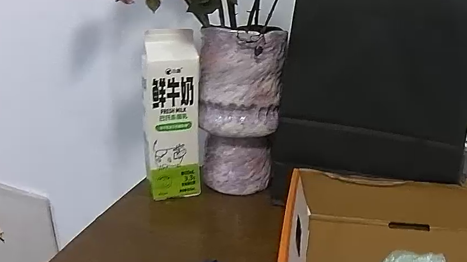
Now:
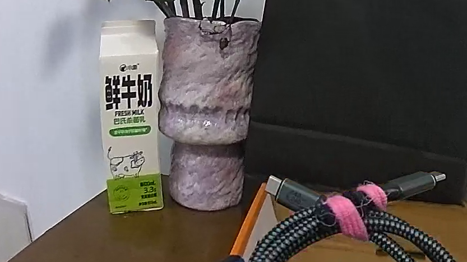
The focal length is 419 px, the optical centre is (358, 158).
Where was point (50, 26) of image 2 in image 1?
[78, 31]
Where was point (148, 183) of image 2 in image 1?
[188, 172]
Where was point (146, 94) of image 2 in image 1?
[188, 94]
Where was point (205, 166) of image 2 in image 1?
[239, 156]
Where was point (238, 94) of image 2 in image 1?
[269, 93]
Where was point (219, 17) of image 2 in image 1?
[252, 27]
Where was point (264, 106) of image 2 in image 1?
[291, 103]
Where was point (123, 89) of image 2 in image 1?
[168, 90]
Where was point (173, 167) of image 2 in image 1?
[208, 158]
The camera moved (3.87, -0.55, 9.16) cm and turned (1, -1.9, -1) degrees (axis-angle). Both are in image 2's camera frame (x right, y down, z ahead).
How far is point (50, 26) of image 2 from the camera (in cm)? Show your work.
In image 1: (78, 31)
Lens distortion: too large to triangulate
Estimated depth ≈ 56.0 cm
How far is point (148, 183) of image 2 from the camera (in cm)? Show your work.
In image 1: (188, 172)
Lens distortion: too large to triangulate
Estimated depth ≈ 47.0 cm
